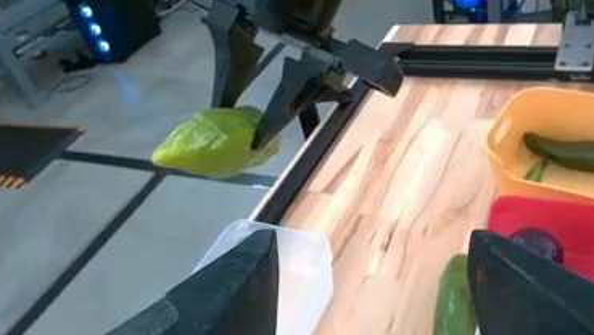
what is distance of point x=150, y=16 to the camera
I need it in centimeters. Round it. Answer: Roughly 368 centimeters
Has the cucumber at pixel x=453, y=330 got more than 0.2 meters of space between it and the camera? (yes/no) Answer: Yes
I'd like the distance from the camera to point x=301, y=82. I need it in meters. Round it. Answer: Roughly 0.36 meters
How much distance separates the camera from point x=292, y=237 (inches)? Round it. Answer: Roughly 22 inches
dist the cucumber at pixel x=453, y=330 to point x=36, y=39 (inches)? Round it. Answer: Roughly 142 inches
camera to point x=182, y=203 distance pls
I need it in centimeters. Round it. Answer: Roughly 216 centimeters
